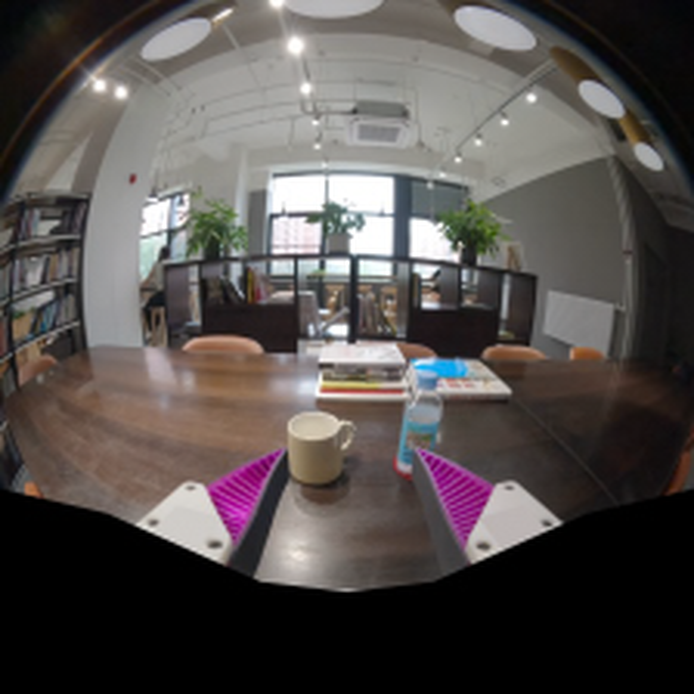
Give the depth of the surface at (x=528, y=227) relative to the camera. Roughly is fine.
Roughly 3.7 m from the viewpoint.
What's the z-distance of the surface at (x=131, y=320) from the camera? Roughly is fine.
Roughly 2.3 m.
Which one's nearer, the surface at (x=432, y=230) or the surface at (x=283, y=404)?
Should be the surface at (x=283, y=404).
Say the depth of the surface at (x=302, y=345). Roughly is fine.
About 1.9 m from the camera.
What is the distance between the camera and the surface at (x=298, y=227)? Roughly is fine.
5.9 m from the camera.
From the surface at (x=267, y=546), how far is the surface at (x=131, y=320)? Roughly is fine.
It comes to 3.2 m.
